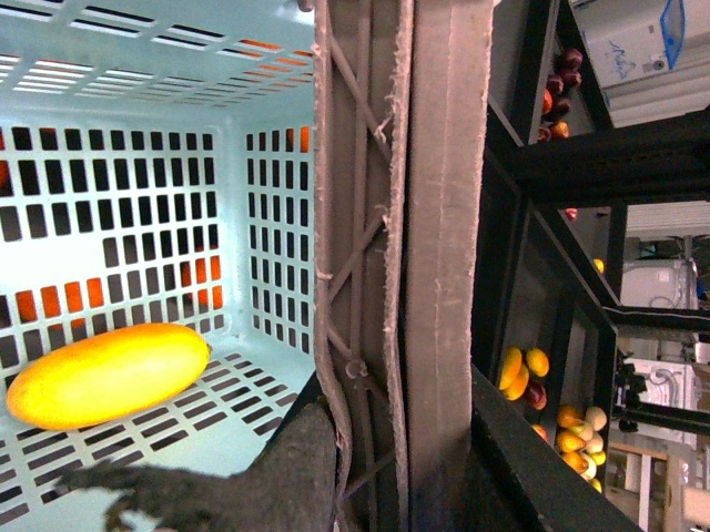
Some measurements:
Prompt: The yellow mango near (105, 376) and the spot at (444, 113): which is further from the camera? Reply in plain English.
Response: The yellow mango near (105, 376) is the more distant one.

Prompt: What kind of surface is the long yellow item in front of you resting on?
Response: It is resting on the slotted bottom of a pale plastic crate.

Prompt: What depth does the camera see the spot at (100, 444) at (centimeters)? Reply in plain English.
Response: Maybe 27.3 cm.

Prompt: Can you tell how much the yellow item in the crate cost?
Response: No, I can't tell its price from the photo.

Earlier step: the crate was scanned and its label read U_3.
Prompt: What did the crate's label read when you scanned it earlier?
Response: It read U_3.

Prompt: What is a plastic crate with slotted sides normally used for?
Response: It is normally used for holding, storing or carrying things such as produce.

